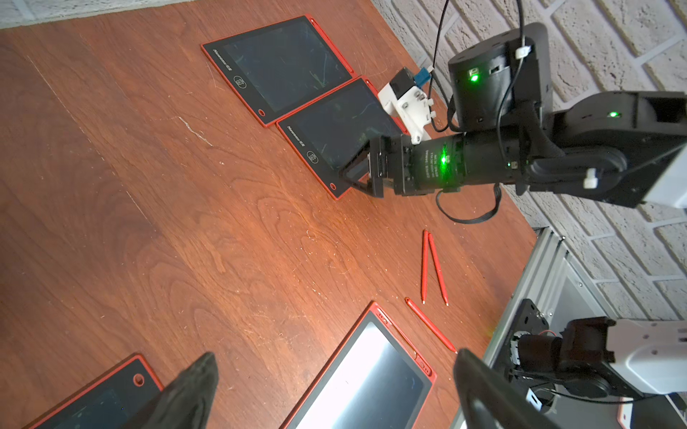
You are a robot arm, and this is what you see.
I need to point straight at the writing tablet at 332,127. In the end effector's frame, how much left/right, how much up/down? You'd move 1.0 centimeters left and 3.7 centimeters up.
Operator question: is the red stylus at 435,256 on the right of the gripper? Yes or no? yes
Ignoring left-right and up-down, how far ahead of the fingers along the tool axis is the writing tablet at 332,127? 35.5 centimeters forward.
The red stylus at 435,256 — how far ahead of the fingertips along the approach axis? The red stylus at 435,256: 27.4 centimeters.
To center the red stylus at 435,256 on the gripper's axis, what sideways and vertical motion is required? Shift 16.3 centimeters right and 14.7 centimeters down.
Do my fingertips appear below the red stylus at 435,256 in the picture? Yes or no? Yes.
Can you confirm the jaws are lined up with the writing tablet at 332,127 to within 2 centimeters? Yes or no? no
